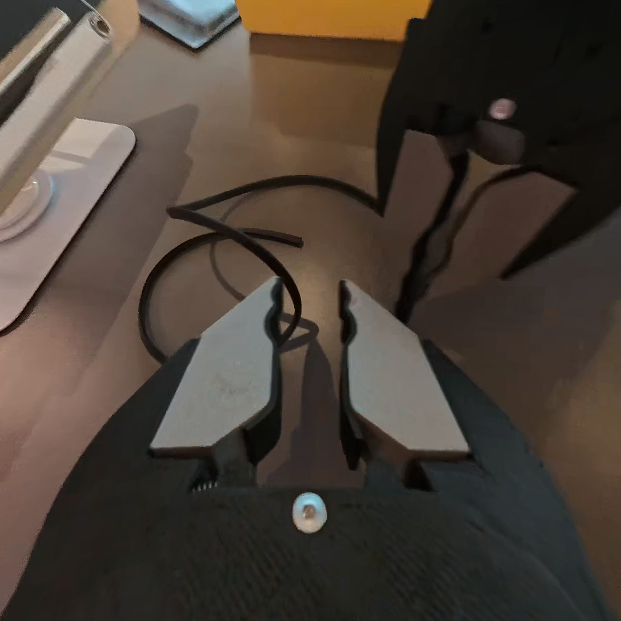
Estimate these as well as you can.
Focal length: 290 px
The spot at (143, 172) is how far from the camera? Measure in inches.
10.7 inches.

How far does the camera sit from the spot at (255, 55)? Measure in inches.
12.0 inches.

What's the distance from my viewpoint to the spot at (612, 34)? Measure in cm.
7.5 centimeters.

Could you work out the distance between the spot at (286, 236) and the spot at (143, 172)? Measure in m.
0.164 meters.

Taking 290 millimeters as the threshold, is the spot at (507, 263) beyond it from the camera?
Nope.

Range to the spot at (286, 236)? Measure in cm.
21.7 centimeters.

